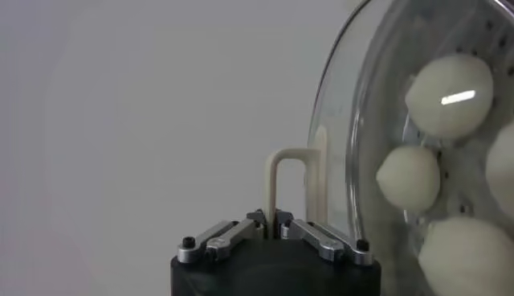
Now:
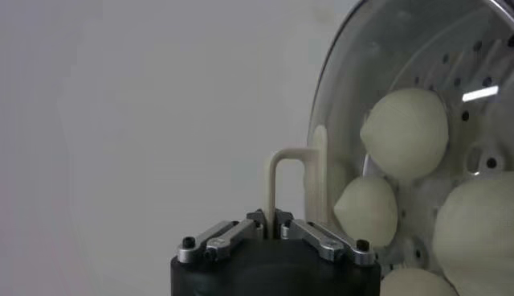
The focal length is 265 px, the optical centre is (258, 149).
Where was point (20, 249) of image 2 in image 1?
[77, 220]
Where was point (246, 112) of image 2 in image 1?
[282, 96]
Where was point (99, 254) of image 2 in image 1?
[144, 228]
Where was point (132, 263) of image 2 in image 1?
[175, 237]
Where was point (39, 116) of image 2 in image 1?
[94, 100]
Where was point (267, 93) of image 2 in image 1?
[301, 79]
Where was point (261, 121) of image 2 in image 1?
[296, 105]
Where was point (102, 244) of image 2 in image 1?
[147, 219]
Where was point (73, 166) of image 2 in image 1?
[122, 146]
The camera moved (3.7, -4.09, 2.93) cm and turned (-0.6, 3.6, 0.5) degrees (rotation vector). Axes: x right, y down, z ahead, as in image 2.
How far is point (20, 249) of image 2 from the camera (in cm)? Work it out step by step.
Match in image 1: (77, 220)
Lens distortion: small
Corrected for the turn = (77, 220) rotated by (0.6, -3.6, -0.5) degrees = (53, 222)
Parallax in x = 53 - 20 = 33 px
Pixels from centre = 53 - 258 = -205 px
Depth = (focal length × move right - pixels from centre × move ahead) / parallax = (265 × 3.7 - (-205) × 2.93) / 33 = (980.5 - (-600.65)) / 33 = 1581.15 / 33 = 47.9 cm
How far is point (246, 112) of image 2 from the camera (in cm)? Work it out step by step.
Match in image 1: (282, 96)
Lens distortion: small
Corrected for the turn = (282, 96) rotated by (0.6, -3.6, -0.5) degrees = (265, 93)
Parallax in x = 265 - 246 = 19 px
Pixels from centre = 265 - 258 = 7 px
Depth = (focal length × move right - pixels from centre × move ahead) / parallax = (265 × 3.7 - 7 × 2.93) / 19 = (980.5 - 20.51) / 19 = 959.99 / 19 = 50.5 cm
